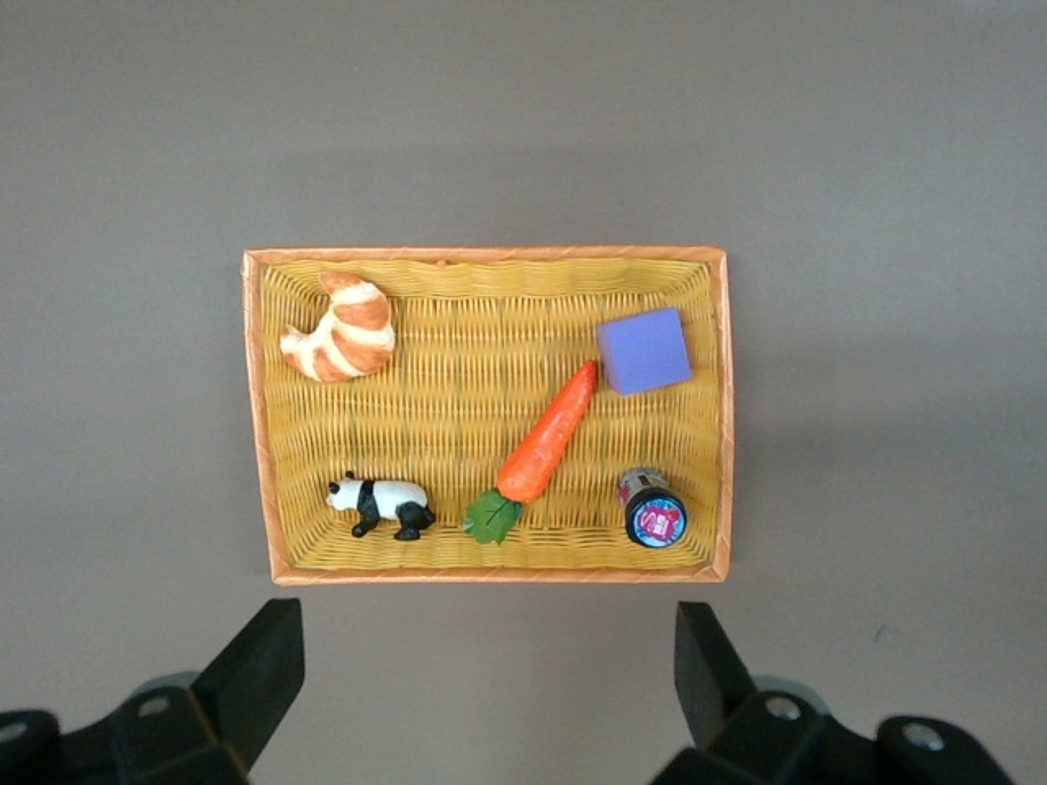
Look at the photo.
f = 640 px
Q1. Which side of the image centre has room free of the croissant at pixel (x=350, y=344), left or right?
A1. right

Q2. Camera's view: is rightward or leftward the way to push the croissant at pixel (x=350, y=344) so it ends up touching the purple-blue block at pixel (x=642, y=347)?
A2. rightward

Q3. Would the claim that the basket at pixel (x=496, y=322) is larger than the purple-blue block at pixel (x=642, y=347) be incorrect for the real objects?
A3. no

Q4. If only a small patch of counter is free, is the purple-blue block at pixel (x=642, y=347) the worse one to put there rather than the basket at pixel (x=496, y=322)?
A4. no

